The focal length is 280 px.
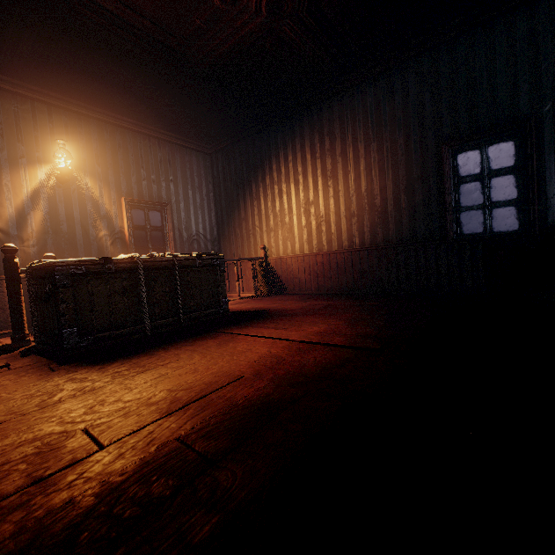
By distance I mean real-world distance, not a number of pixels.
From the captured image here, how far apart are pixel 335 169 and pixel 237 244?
10.2 feet

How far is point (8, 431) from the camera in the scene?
4.44ft

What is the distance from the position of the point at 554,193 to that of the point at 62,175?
7.50 meters

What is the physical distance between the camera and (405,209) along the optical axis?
4731 millimetres

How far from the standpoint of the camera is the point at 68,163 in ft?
16.2

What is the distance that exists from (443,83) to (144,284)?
512cm

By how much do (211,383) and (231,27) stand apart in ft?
15.1

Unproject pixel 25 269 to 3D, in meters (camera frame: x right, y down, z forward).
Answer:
(-2.92, -0.09, 3.27)

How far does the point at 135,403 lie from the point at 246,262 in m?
5.63

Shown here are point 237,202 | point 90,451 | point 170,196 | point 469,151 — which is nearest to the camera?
point 90,451

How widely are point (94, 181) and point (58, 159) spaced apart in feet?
1.99

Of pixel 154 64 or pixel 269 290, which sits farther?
pixel 269 290

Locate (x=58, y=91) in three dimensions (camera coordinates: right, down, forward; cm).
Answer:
(-376, -318, 487)

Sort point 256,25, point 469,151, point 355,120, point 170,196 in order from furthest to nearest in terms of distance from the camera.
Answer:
point 469,151, point 170,196, point 355,120, point 256,25

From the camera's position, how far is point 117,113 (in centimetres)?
566

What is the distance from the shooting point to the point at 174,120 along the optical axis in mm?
6060

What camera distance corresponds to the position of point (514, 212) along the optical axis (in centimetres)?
1235

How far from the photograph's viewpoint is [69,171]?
4911 millimetres

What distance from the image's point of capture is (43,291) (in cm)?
297

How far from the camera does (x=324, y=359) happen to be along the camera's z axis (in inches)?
77.3

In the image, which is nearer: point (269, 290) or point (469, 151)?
point (269, 290)

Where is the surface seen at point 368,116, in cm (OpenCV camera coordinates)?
(160, -283, 497)

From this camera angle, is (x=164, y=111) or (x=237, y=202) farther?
(x=237, y=202)
